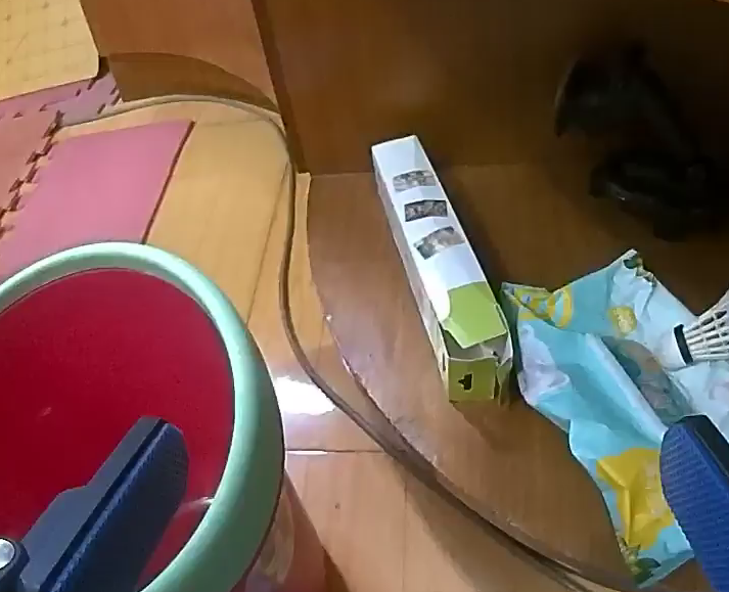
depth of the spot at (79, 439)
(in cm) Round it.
Approximately 42 cm
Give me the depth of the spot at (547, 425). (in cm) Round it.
Approximately 39 cm
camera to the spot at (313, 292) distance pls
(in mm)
Approximately 656 mm
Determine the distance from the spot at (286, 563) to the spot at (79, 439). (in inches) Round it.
Approximately 7 in
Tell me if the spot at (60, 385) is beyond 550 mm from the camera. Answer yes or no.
No
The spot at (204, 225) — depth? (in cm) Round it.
Approximately 75 cm
